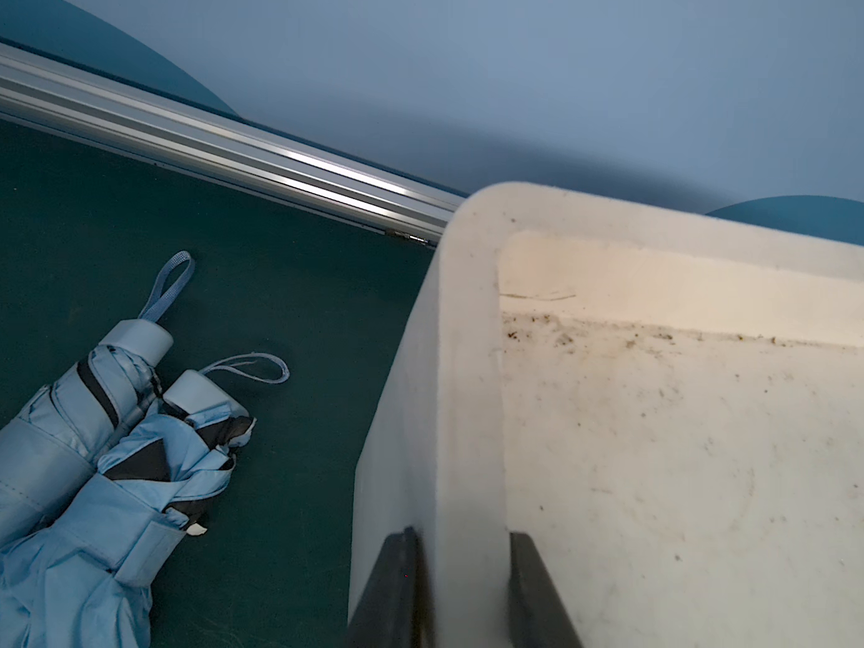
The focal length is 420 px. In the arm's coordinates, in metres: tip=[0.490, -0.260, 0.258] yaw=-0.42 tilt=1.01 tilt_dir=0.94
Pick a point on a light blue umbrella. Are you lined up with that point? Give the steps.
Light blue umbrella: at (12, 487)
Where the gripper would land, going straight down: (460, 544)
Offset right in the picture ≈ -0.191 m
Offset up in the picture ≈ 0.028 m
Picture right, in the arm's axes = (cos(yaw), sin(yaw)) = (cos(-0.42), sin(-0.42)) = (0.913, -0.408)
Picture up, in the arm's axes = (-sin(yaw), cos(yaw)) = (0.408, 0.913)
Move = offset right · picture right + offset up · picture up = -0.191 · (0.913, -0.408) + 0.028 · (0.408, 0.913) = (-0.163, 0.103) m
New position = tip + move = (0.490, -0.260) + (-0.163, 0.103) = (0.327, -0.157) m
Length of the move = √((-0.163)² + 0.103²) = 0.193 m
Lined up (within 0.02 m)? 0.193 ≥ 0.02, so no
